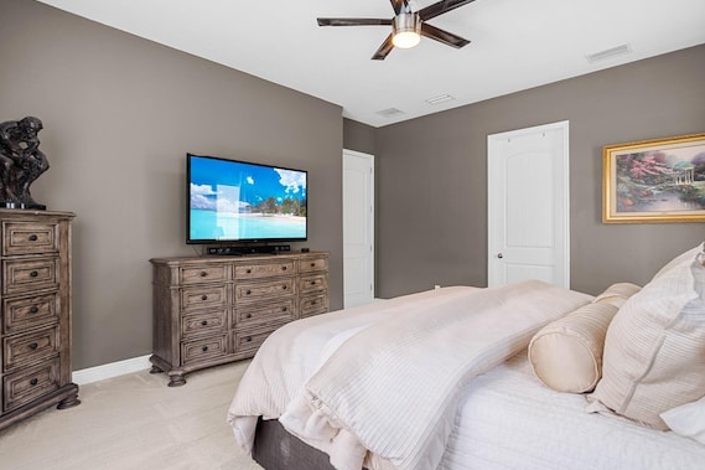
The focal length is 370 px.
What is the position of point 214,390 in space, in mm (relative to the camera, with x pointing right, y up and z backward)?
(-1000, -1127, -2658)

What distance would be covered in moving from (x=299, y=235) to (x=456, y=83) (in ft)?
7.85

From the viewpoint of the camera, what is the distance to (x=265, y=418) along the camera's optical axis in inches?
59.7

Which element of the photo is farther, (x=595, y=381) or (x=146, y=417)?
(x=146, y=417)

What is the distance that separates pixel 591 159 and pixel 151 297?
4430 millimetres

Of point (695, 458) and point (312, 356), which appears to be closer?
point (695, 458)

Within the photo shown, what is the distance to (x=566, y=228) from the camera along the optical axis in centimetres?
400

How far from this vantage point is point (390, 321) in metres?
1.43

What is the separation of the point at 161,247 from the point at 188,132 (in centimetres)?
108

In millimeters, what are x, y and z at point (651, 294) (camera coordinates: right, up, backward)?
(776, -156, -968)

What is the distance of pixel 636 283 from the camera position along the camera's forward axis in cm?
356

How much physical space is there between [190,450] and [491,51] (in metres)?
3.79

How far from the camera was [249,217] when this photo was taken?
3585 mm

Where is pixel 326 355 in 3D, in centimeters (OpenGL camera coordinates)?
(-10, -46, -140)

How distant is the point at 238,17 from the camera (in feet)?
9.42

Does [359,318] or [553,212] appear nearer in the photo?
[359,318]

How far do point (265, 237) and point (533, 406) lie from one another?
308 centimetres

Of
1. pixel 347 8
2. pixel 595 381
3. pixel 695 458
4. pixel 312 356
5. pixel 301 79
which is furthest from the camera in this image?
pixel 301 79

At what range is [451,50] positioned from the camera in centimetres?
339

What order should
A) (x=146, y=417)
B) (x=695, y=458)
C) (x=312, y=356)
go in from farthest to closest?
(x=146, y=417)
(x=312, y=356)
(x=695, y=458)

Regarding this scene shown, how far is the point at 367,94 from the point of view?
445 centimetres

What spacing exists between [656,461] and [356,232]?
187 inches

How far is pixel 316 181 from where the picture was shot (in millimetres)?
4550
